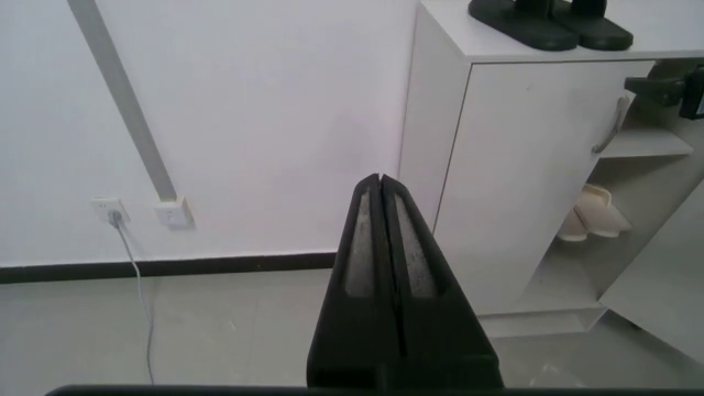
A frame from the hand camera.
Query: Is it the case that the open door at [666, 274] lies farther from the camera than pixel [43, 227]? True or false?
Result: False.
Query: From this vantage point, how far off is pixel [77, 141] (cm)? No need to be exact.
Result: 79 cm or so.
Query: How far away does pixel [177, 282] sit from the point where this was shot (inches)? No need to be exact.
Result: Depth: 43 in.
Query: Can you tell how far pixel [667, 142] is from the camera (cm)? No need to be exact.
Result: It's 67 cm away.
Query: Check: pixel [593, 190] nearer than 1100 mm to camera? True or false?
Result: True.
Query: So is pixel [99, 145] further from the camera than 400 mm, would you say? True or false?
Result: True.
